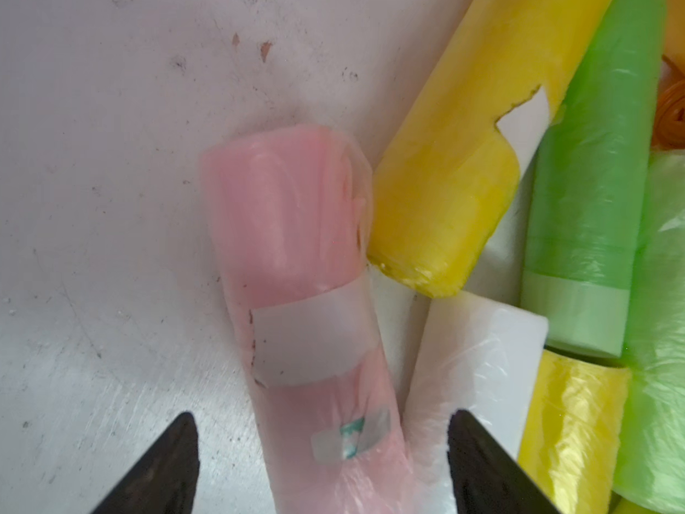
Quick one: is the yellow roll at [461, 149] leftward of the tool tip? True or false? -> false
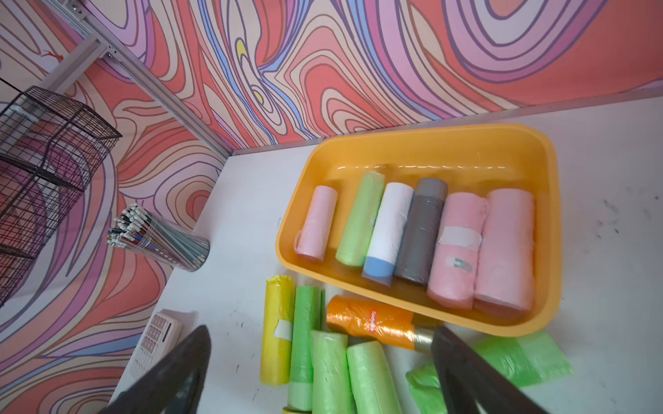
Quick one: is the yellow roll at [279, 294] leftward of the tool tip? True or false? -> true
